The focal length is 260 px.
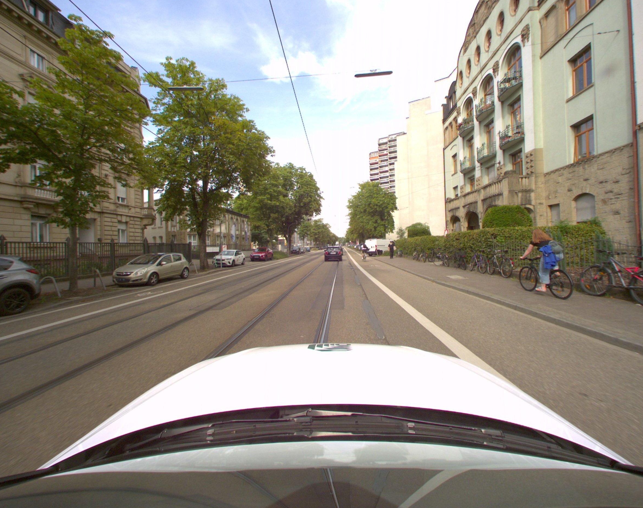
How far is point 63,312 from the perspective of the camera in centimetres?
759

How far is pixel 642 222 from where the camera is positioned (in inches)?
405

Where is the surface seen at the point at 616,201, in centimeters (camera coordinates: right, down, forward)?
(1312, -230, 1146)

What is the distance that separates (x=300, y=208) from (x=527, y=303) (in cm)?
3965

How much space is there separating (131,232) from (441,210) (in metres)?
36.2

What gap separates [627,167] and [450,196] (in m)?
18.5

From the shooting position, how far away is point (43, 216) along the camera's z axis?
1803 centimetres

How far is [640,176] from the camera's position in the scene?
10.2m

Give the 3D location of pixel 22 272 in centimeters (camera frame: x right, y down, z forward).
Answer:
(-834, 51, 754)

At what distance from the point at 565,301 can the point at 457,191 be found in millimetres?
25096

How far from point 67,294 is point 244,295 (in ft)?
21.1

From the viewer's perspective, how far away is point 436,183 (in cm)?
3616

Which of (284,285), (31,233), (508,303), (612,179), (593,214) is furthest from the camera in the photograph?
(31,233)

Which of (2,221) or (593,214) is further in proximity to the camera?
(2,221)

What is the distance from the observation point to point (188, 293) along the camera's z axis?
9.52 meters

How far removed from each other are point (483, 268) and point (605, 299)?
18.7 feet

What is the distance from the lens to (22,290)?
7.51 metres

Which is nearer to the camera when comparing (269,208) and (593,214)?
(593,214)

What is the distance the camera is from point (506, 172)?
15.9 metres

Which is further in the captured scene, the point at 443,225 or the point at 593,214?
the point at 443,225

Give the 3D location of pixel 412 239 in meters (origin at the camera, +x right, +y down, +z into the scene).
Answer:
(8.34, -1.38, 23.97)

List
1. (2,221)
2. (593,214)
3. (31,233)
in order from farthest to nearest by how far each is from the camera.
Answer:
(31,233) > (2,221) > (593,214)

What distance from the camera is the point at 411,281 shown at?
34.9 feet
